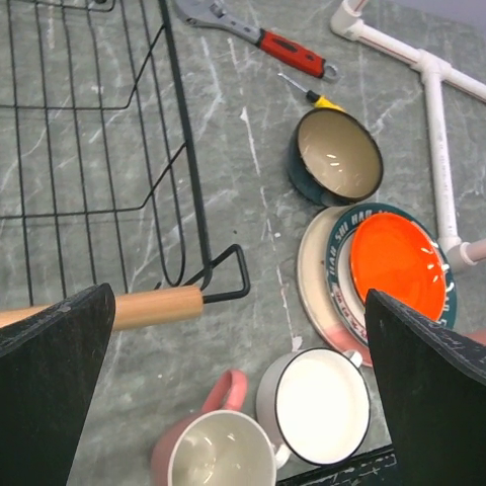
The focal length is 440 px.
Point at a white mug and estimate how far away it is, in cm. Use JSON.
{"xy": [312, 390], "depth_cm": 42.8}
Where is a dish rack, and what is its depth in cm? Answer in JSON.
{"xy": [14, 177], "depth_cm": 41.4}
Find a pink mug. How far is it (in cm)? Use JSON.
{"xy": [214, 451], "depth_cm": 38.1}
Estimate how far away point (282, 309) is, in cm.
48.9
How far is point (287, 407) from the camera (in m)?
0.414
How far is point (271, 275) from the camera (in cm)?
49.8
